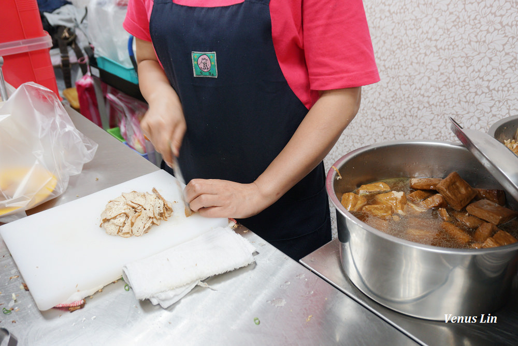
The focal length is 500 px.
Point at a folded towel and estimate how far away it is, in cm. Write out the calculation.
Pixel: (187, 266)
Edge pixels: (131, 287), (248, 242)
Size in pixels = √((248 - 131)² + (287 - 242)²) = 125 px
Real size ≈ 22.4 cm
Depth = focal length · real size / size in pixels = 500 · 22.4 / 125 = 89.6 cm
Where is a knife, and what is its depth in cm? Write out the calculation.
Pixel: (177, 179)
Edge pixels: (142, 134), (193, 212)
Size in pixels = √((193 - 142)² + (212 - 134)²) = 93 px
Real size ≈ 20.8 cm
Depth = focal length · real size / size in pixels = 500 · 20.8 / 93 = 111.8 cm
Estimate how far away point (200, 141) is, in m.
1.19
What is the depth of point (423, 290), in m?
0.78
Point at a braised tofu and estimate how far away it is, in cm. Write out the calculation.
Pixel: (456, 191)
Edge pixels: (443, 179), (469, 202)
Size in pixels = √((469 - 443)² + (202 - 179)²) = 35 px
Real size ≈ 6.4 cm
Depth = focal length · real size / size in pixels = 500 · 6.4 / 35 = 91.4 cm
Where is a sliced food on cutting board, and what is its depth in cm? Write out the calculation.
Pixel: (134, 213)
Edge pixels: (100, 222), (170, 203)
Size in pixels = √((170 - 100)² + (222 - 203)²) = 73 px
Real size ≈ 14.9 cm
Depth = focal length · real size / size in pixels = 500 · 14.9 / 73 = 102.1 cm
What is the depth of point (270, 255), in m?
0.94
